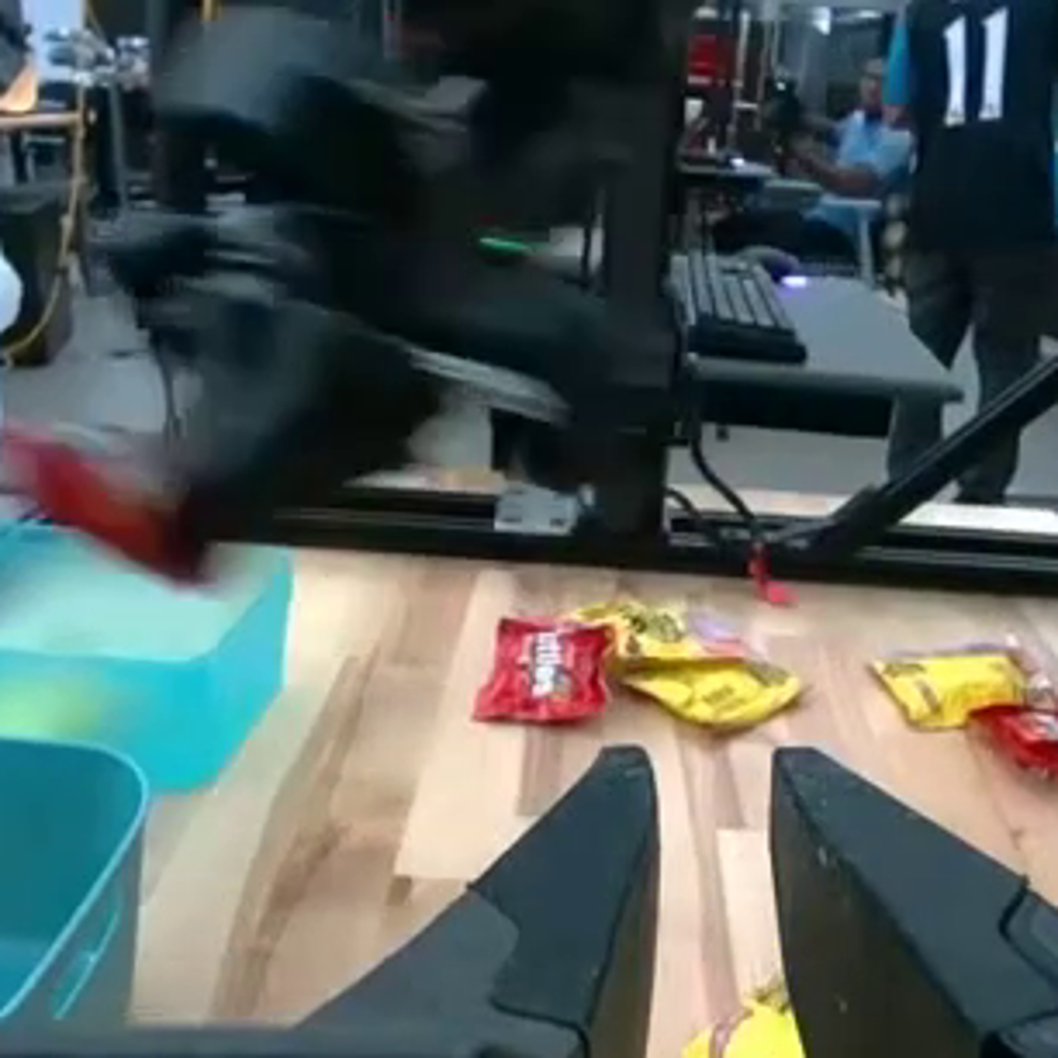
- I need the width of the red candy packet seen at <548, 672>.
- 5.9cm.
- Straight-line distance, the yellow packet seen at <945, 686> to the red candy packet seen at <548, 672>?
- 21.3cm.
